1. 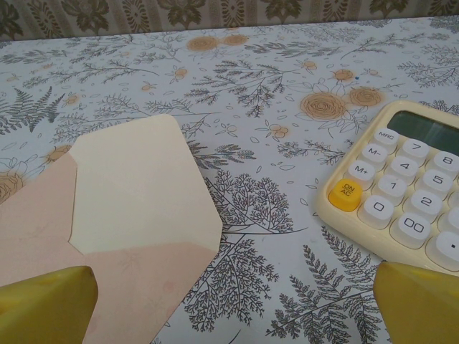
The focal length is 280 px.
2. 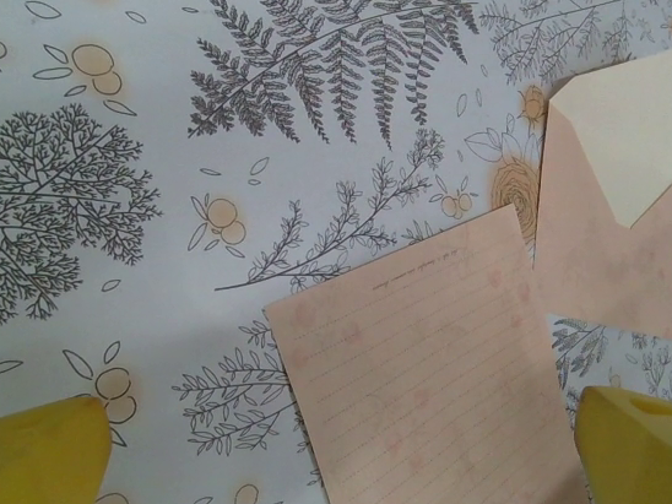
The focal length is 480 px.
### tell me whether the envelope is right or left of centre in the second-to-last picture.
Left

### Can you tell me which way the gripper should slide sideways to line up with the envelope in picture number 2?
Right

